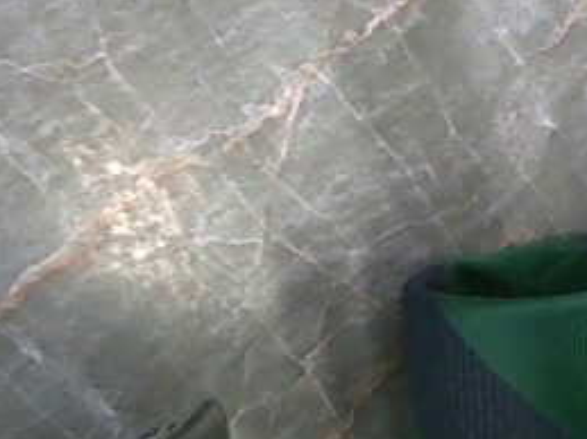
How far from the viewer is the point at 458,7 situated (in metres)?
0.178

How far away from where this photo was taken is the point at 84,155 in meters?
0.151

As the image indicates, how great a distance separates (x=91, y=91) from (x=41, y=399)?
45mm

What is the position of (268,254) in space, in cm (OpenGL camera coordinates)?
(-0.3, -0.6, -16.4)

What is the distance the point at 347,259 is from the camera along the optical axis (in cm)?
17.0

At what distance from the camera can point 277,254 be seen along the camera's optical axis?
16.4 centimetres

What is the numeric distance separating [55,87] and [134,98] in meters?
0.011

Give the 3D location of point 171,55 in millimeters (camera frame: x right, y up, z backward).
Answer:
(-17, 24, -156)

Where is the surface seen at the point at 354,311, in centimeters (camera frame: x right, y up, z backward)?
(1.1, -1.6, -17.1)

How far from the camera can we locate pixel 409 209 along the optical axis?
175 mm

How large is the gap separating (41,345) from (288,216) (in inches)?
1.68

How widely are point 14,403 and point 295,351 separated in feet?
0.143

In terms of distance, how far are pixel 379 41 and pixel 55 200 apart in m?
0.059

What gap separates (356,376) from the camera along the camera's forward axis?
0.171m

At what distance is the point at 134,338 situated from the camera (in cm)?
15.5

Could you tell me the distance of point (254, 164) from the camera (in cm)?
16.2

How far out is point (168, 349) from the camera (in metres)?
0.157
